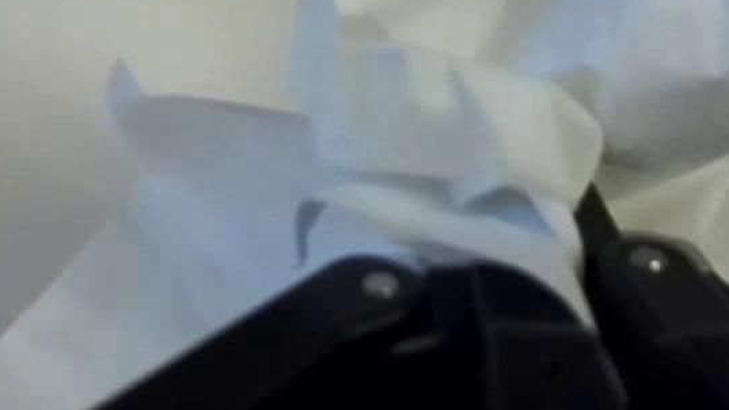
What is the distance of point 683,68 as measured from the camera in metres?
0.139

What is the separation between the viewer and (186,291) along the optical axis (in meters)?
0.178

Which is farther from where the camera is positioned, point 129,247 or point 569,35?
point 129,247

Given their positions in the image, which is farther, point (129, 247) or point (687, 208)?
point (129, 247)

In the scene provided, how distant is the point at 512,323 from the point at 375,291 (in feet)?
0.060

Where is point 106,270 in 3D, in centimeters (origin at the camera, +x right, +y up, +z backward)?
(-4.7, -1.2, -18.2)

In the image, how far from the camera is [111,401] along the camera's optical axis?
0.333 ft

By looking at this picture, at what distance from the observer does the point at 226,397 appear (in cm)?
10.1

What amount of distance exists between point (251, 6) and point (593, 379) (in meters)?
0.210

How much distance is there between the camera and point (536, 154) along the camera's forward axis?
137 mm

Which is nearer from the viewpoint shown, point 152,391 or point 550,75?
point 152,391

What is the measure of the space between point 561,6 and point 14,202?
0.165 metres

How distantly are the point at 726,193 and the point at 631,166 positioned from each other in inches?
0.81

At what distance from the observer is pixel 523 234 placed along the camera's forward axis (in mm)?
135

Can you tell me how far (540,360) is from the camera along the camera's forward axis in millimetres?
101

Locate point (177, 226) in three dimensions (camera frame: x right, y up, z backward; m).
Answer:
(-0.033, -0.004, -0.176)

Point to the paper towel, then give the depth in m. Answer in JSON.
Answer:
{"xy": [485, 103], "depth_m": 0.137}

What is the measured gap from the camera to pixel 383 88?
141 millimetres
